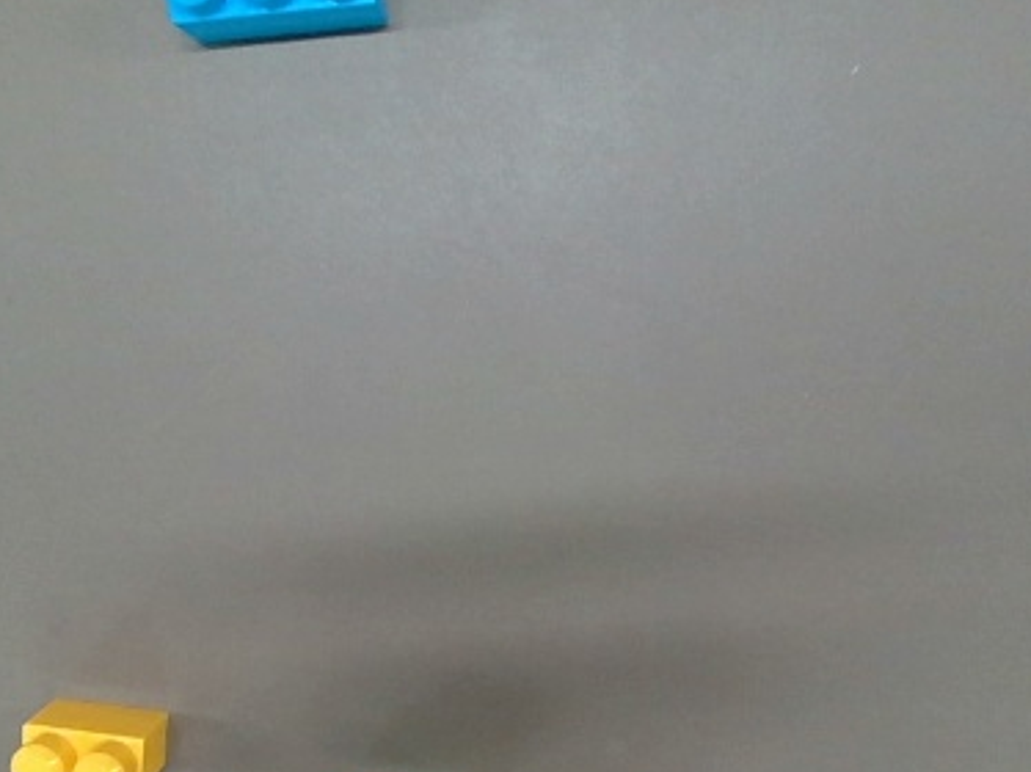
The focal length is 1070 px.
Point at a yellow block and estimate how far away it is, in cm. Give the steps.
Pixel: (97, 751)
Edges: (19, 742), (167, 761)
Apparent size = sqrt((167 - 19)**2 + (761 - 742)**2) = 149 px
Real size ~ 7.2 cm
Distance from the camera = focal length * real size / apparent size = 1070 * 7.2 / 149 = 51.7 cm
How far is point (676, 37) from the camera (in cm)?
51.3
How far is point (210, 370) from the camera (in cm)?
54.4
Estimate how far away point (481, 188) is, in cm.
52.6
